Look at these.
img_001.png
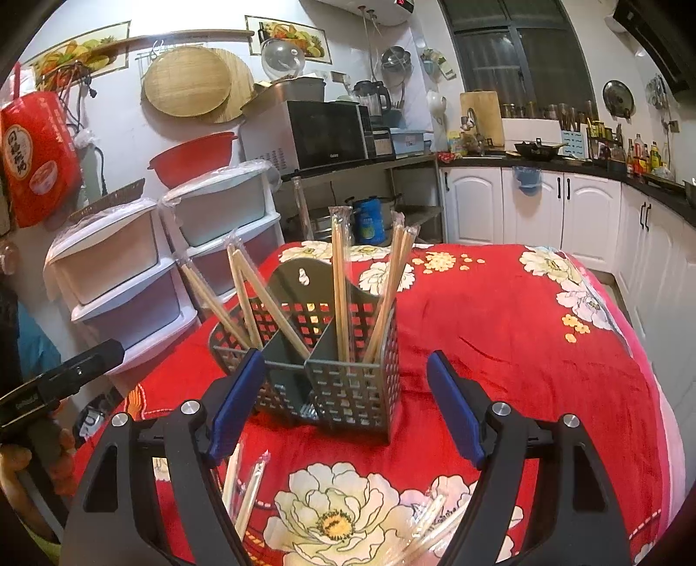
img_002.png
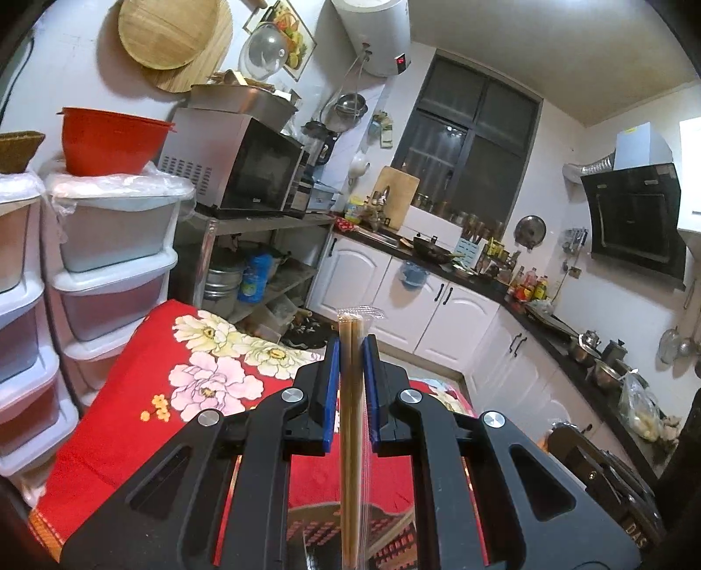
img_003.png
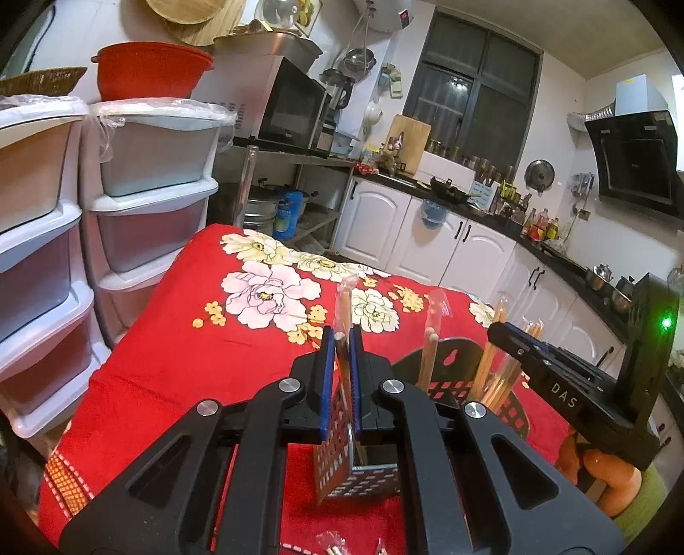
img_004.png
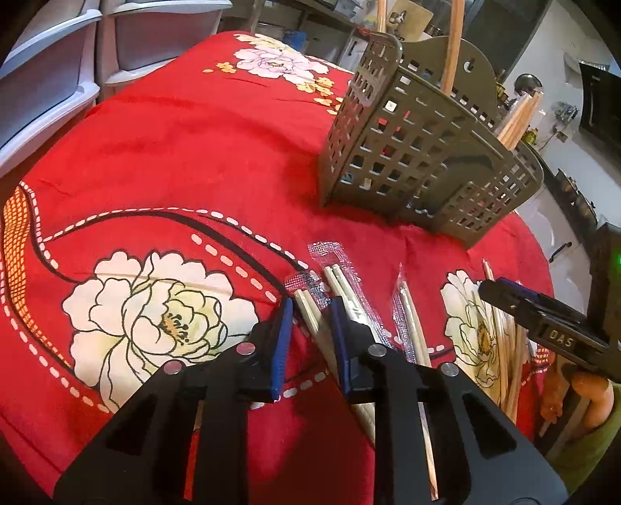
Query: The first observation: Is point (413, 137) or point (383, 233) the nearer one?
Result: point (383, 233)
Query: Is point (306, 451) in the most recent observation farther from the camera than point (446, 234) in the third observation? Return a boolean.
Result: false
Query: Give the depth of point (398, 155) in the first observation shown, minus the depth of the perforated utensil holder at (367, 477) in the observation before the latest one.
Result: 45.9 in
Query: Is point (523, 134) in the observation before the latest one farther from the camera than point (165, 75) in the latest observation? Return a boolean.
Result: true
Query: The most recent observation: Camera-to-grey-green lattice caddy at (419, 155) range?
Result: 5.3 in
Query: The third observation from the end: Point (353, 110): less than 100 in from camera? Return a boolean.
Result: true
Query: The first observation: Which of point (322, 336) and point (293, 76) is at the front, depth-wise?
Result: point (322, 336)
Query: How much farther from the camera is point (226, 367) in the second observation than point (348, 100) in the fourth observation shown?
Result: 11.3 in
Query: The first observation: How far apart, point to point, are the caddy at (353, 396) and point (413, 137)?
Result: 62.2 in
